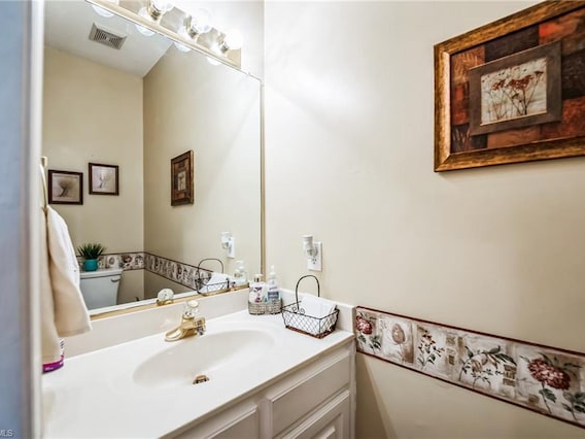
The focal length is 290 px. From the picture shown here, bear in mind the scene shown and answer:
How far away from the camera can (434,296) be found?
0.94 metres

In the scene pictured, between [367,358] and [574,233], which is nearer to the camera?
[574,233]

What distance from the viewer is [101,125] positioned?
3.45 ft

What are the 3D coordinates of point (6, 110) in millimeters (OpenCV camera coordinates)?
(-310, -118, 323)

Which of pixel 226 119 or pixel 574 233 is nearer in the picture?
pixel 574 233

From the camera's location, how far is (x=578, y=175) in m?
0.70

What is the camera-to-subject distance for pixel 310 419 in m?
0.93

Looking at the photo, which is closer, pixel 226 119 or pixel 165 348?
pixel 165 348

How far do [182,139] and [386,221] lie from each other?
95 centimetres

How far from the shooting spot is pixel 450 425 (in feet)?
3.00

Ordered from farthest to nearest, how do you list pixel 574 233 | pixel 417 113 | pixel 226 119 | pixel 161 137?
pixel 226 119, pixel 161 137, pixel 417 113, pixel 574 233

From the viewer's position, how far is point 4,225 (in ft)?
1.07

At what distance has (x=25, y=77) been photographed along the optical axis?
0.34 m

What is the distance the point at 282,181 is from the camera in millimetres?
1424

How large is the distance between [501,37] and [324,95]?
2.03 ft

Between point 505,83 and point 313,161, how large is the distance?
70 centimetres

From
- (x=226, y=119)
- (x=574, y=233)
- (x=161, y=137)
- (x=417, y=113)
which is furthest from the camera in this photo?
(x=226, y=119)

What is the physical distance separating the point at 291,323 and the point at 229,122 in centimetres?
101

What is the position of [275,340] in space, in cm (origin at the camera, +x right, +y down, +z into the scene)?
(-6, 45, 108)

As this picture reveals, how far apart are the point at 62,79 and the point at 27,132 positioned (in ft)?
2.75

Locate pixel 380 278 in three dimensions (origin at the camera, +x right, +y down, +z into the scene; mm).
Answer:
(327, 219, 1071)

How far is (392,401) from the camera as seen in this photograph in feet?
3.43

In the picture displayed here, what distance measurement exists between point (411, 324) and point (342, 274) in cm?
31
